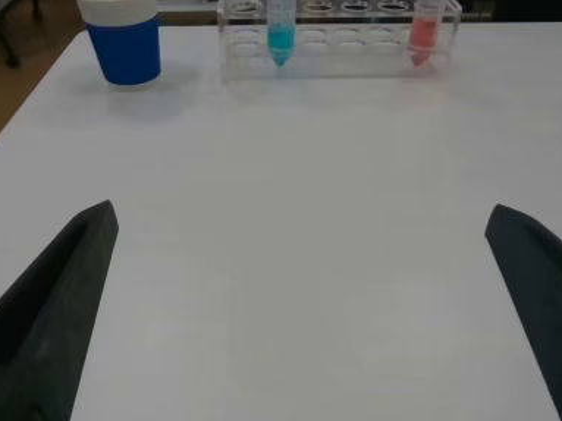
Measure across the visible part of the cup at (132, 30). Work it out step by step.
True size ≈ 6.4 cm
Edges: (89, 33), (158, 29)
Apparent size = √((158 − 89)² + (33 − 29)²) = 69 px
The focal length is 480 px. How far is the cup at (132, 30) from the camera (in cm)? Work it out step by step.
Depth = focal length × true size ÷ apparent size = 480 × 6.4 ÷ 69 = 44.5 cm
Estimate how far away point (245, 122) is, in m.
0.438
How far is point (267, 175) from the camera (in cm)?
37.9
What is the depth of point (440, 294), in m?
0.290
